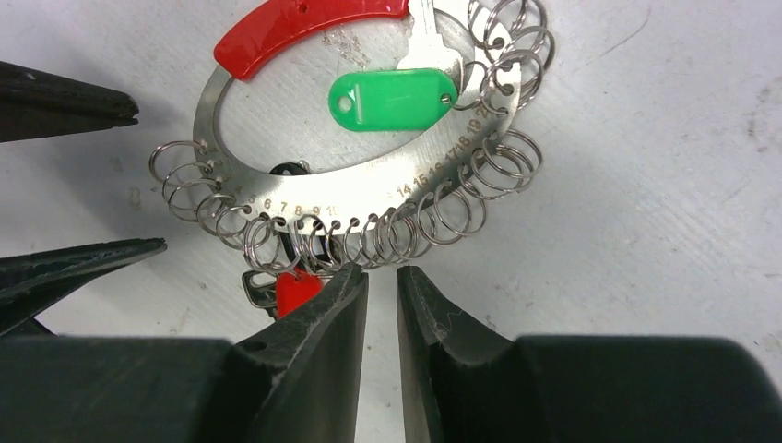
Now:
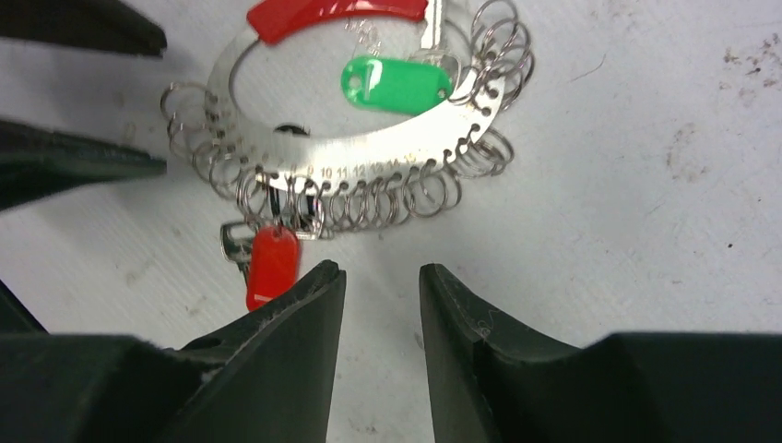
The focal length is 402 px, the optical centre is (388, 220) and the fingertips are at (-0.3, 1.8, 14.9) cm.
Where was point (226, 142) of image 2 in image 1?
[225, 193]
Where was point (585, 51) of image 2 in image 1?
[621, 9]
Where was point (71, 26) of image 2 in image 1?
[35, 125]
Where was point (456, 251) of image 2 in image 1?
[487, 273]
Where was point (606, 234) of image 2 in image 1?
[672, 231]
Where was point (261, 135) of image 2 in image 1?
[258, 180]
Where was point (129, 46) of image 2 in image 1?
[98, 124]
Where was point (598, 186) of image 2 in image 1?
[655, 176]
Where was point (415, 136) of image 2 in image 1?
[423, 155]
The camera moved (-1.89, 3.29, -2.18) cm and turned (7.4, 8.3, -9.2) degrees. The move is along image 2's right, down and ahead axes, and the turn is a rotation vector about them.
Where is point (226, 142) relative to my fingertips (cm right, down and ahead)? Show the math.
Match in image 1: (225, 193)
Lens distortion: small
Without the rotation = (225, 193) rotated by (-7.4, -8.3, 9.2) degrees = (156, 212)
Disparity in x = 156 - 226 = -70 px
Pixels from centre = 156 - 388 = -232 px
Depth = (focal length * move right - pixels from centre * move ahead) / disparity = (402 * (-1.89) - (-232) * (-2.18)) / (-70) = (-759.78 - 505.76) / (-70) = -1265.54 / (-70) = 18.1 cm
Right of the camera = (x - centre x) * depth / focal length = (226 - 388) * 18.1 / 402 = -7.3 cm
Down from the camera = (y - centre y) * depth / focal length = (142 - 220) * 18.1 / 402 = -3.5 cm
Offset = (right, down, depth) - fingertips = (-7.3, -3.5, 18.1) - (-0.3, 1.8, 14.9) = (-7.0, -5.3, 3.2) cm
Would the fingertips close on that exact spot? no
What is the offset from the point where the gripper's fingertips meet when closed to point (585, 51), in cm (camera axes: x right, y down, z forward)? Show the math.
Match in image 1: (621, 9)
Lens distortion: small
Without the rotation = (621, 9) rotated by (-7.4, -8.3, 9.2) degrees = (562, 113)
Disparity in y = 113 - 51 = 62 px
Pixels from centre = 113 - 220 = -107 px
Depth = (focal length * move down - pixels from centre * move ahead) / disparity = (402 * 3.29 - (-107) * (-2.18)) / 62 = (1322.58 - 233.26) / 62 = 1089.32 / 62 = 17.6 cm
Right of the camera = (x - centre x) * depth / focal length = (585 - 388) * 17.6 / 402 = 8.6 cm
Down from the camera = (y - centre y) * depth / focal length = (51 - 220) * 17.6 / 402 = -7.4 cm
Offset = (right, down, depth) - fingertips = (8.6, -7.4, 17.6) - (-0.3, 1.8, 14.9) = (8.9, -9.2, 2.7) cm
Would the fingertips close on that exact spot? no
